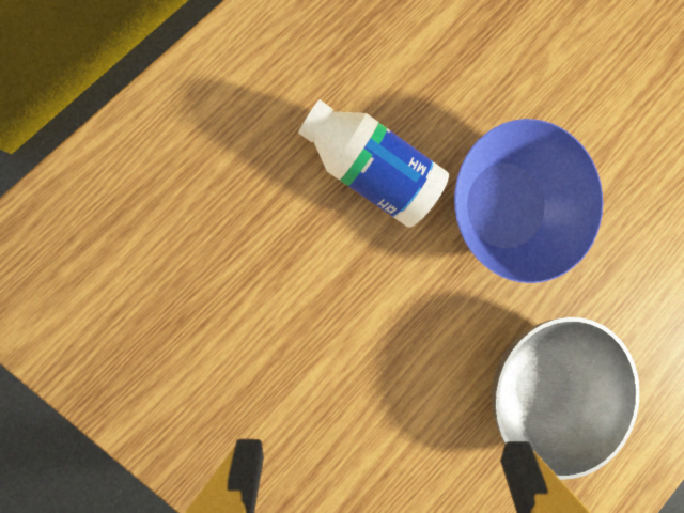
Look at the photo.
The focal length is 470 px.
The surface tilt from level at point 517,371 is 2°.
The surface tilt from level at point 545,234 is 48°.
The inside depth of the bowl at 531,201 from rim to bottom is 0.04 m.
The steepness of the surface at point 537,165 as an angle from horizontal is 48°.
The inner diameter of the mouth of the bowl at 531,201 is 0.13 m.
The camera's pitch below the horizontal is 79°.
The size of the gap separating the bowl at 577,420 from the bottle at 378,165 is 0.13 m.
